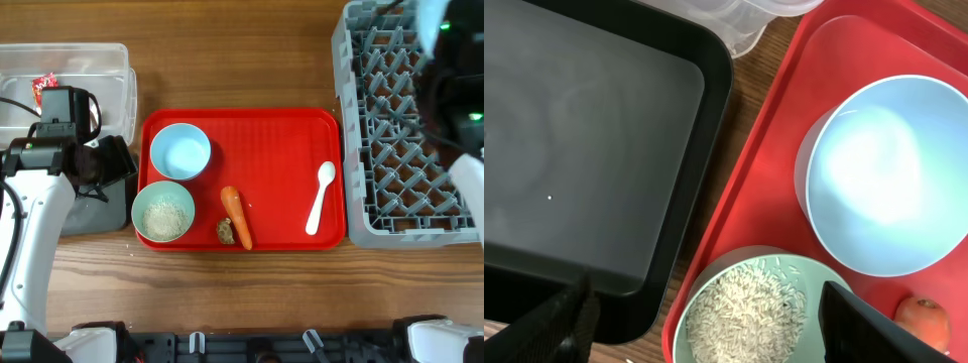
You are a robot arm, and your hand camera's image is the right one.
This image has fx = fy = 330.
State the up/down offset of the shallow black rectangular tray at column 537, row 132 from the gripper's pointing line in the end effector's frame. 0.010 metres up
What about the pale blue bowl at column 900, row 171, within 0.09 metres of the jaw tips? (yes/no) no
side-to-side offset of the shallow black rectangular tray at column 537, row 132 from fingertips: 0.107 metres left
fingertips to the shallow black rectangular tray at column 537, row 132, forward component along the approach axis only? 0.128 metres
